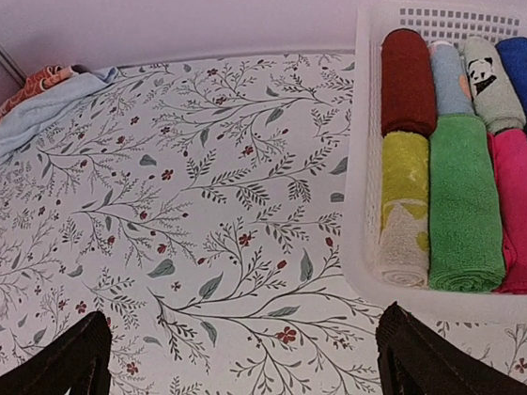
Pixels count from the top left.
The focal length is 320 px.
Tell me whether the towel at (465, 223) sits left of the fingers. True or false? -> false
How far should the end effector advance along its axis to be level with the towel at (465, 223)? Roughly is fine. Say it as you would aloud. -> nine centimetres
